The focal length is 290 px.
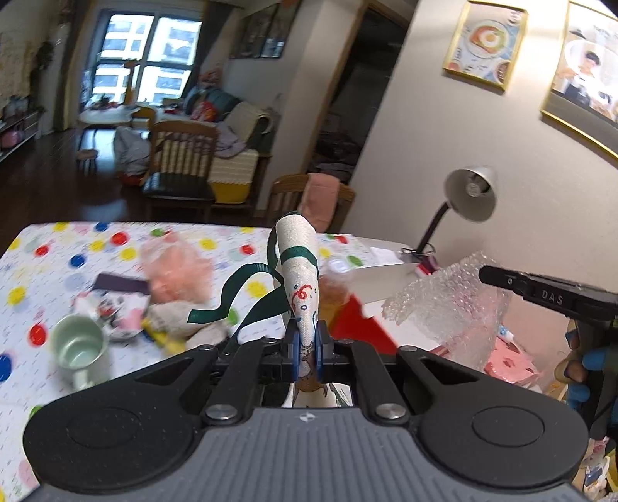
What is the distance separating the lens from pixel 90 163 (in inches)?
91.14

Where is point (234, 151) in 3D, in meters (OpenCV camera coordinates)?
(-0.501, -0.738, 1.874)

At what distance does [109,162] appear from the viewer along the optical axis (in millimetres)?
2492

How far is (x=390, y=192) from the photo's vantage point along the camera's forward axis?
1.197 meters

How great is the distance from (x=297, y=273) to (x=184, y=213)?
6.417 ft

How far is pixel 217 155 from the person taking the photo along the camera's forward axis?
5.966 ft

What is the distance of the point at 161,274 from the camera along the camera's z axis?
43.9cm

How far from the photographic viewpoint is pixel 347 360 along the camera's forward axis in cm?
9.8

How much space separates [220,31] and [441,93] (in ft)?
13.602

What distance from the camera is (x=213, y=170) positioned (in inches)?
73.39

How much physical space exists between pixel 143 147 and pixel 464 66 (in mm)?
2327

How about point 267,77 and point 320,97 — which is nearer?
point 320,97

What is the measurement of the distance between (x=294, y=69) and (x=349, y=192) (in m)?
1.268

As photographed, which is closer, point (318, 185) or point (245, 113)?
point (318, 185)

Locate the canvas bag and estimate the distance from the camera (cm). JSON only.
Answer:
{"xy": [299, 262], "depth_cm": 14.2}

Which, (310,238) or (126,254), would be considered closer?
(310,238)

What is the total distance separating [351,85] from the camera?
3855mm

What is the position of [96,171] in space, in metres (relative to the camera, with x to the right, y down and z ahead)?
(-2.137, -0.879, 2.284)
